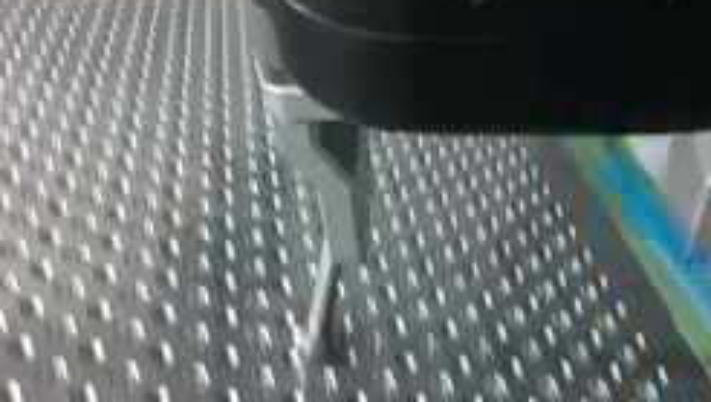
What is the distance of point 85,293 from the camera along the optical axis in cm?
30.6

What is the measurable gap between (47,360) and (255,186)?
0.444ft

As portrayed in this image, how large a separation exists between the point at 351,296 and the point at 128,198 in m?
0.100

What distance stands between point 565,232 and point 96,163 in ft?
0.688

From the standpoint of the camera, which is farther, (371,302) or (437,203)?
(437,203)

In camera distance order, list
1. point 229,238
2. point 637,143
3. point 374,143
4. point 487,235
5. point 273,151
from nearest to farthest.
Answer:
point 229,238 < point 487,235 < point 273,151 < point 374,143 < point 637,143

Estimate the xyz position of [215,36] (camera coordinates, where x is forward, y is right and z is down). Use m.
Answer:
(0.537, -0.083, -0.098)

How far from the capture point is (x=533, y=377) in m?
0.308

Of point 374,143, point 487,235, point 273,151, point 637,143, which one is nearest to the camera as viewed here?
point 487,235

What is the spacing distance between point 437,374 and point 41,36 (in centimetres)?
30.5

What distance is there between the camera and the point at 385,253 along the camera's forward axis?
0.362 metres

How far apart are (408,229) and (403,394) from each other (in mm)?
106

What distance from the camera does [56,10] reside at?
522 millimetres

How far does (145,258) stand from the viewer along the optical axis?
0.331m

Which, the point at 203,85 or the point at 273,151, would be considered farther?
the point at 203,85

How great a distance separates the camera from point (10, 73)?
1.436 ft

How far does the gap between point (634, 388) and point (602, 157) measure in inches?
8.30

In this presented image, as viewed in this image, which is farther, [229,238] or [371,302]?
[229,238]

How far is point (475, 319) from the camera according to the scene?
0.335 meters

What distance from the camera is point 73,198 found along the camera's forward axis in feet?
1.166

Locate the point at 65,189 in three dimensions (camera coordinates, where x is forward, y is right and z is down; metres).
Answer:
(0.358, -0.112, -0.005)

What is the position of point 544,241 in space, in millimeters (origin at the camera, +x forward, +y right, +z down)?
(396, 86, 19)

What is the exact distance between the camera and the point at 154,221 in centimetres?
35.1
